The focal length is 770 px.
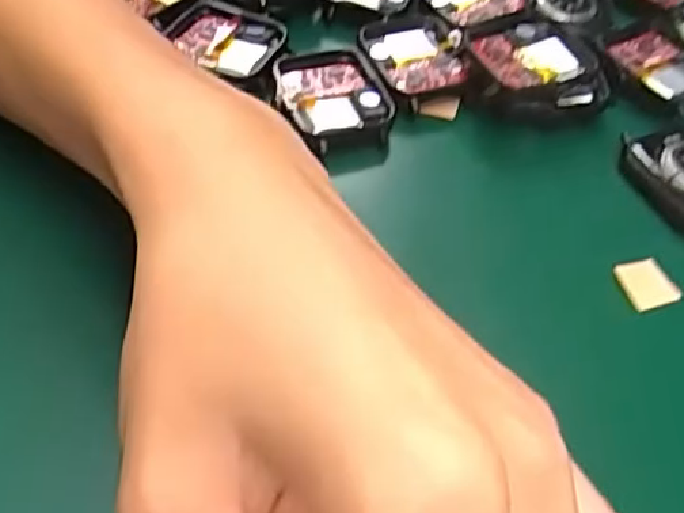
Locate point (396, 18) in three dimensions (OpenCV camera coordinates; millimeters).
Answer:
(22, -94, 301)

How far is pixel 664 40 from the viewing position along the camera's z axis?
0.312 metres

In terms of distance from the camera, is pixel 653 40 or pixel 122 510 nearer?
pixel 122 510

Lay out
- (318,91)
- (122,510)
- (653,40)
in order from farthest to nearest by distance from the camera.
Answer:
(653,40)
(318,91)
(122,510)

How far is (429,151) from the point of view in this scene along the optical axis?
0.286 metres

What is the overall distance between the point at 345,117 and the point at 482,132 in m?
0.052

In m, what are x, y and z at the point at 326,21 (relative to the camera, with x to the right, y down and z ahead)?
(-0.006, -0.095, 0.306)

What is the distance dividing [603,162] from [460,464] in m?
0.183

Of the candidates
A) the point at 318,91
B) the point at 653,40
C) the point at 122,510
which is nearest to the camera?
the point at 122,510

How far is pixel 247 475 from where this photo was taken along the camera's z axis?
145 mm

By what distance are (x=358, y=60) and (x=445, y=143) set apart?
44 mm

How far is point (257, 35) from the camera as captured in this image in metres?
0.291

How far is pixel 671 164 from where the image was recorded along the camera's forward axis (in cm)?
26.7

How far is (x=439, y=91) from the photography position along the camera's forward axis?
0.923ft

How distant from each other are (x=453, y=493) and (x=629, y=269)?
0.146m

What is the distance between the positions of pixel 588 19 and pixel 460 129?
0.262ft

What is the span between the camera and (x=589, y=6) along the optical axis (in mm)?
320

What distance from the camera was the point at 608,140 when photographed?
0.281m

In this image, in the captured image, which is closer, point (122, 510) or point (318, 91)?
point (122, 510)

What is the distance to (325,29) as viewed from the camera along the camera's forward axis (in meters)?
0.302

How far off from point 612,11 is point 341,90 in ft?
0.417

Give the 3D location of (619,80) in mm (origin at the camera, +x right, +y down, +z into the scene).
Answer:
(103, -66, 293)
